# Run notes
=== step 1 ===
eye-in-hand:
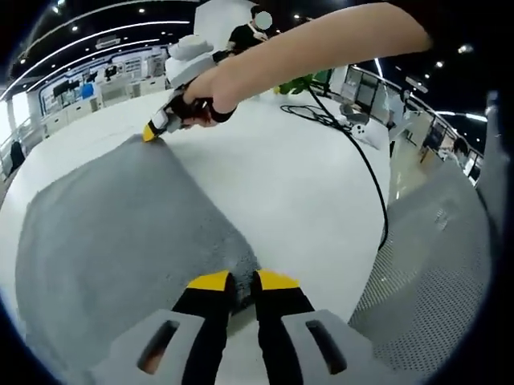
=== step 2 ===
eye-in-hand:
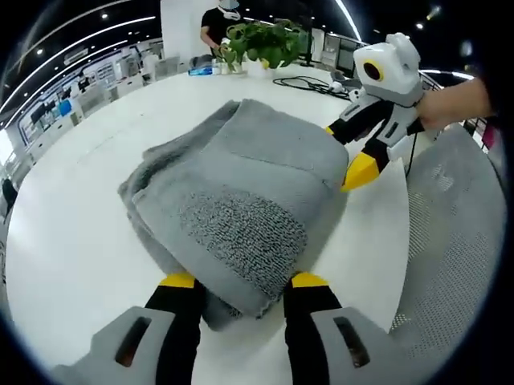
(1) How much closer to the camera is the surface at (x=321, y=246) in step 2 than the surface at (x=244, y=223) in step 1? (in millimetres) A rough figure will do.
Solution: 47
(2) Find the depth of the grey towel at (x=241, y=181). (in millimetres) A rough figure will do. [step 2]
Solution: 135
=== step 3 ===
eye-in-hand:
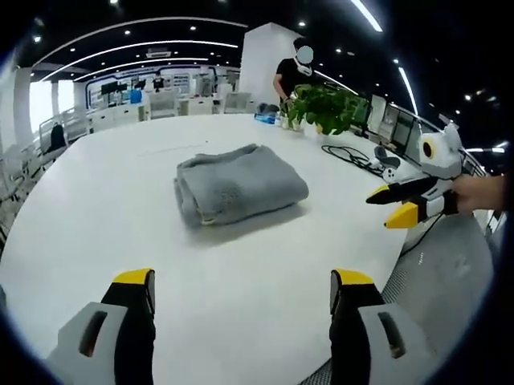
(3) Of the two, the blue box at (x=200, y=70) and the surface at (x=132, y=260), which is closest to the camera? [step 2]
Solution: surface at (x=132, y=260)
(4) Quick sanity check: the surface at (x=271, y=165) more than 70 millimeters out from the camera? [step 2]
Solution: Yes.
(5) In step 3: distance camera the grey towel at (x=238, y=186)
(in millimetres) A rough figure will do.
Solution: 234
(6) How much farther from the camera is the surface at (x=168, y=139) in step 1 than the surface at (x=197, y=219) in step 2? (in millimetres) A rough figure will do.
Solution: 214
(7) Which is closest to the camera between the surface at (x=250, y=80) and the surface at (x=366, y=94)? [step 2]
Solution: surface at (x=366, y=94)
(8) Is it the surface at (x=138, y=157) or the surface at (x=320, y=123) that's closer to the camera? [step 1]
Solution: surface at (x=138, y=157)
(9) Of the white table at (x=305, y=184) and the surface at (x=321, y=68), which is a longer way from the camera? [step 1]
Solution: white table at (x=305, y=184)
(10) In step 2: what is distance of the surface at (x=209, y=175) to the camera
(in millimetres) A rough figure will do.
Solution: 145
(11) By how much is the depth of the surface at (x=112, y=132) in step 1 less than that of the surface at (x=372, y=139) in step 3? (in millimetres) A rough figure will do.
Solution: 2153
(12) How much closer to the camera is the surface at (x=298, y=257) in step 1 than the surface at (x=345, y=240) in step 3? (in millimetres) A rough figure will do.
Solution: 82
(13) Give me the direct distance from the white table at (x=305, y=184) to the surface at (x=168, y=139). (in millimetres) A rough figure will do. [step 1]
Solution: 281
